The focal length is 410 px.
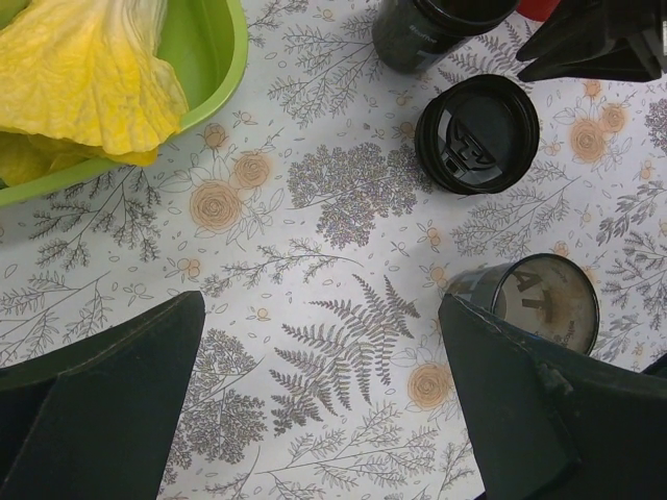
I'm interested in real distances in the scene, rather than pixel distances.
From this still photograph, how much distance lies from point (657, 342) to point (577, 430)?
46.4 centimetres

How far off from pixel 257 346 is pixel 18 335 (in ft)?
0.56

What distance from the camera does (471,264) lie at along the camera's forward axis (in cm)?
37.2

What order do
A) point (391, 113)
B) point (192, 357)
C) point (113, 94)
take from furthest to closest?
point (391, 113) > point (113, 94) > point (192, 357)

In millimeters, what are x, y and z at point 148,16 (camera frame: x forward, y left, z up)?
(251, 110, 147)

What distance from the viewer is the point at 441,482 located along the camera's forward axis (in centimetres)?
35.9

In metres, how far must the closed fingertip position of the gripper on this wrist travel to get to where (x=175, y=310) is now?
0.05

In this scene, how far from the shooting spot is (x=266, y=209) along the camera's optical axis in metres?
0.33

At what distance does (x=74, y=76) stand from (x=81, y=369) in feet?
0.54

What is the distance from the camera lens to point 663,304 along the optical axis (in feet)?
1.38

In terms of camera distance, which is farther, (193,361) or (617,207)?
(617,207)

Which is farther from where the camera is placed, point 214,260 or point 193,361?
point 214,260

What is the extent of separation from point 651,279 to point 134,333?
50.0cm

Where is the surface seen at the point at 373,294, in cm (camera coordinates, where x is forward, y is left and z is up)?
(35.0, -4.1, -3.5)

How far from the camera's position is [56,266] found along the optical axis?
29.7cm

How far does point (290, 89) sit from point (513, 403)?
309mm

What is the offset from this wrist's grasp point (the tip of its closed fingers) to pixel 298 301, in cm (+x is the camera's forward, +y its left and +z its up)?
(18.6, 2.1, -2.1)

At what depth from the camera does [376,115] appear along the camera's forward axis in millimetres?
356

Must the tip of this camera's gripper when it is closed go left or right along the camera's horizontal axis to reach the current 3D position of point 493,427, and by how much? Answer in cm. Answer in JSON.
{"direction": "right", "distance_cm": 4.4}

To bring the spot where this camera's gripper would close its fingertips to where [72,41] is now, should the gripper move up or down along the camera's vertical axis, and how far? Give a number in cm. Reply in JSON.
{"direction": "up", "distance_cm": 12.1}

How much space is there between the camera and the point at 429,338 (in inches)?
14.19

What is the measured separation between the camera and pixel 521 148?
34.6cm

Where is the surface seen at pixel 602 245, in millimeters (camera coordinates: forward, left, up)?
(406, -279, 8)

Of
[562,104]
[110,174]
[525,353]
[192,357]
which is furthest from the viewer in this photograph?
[562,104]

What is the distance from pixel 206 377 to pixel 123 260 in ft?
0.36

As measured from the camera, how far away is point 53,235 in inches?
11.68
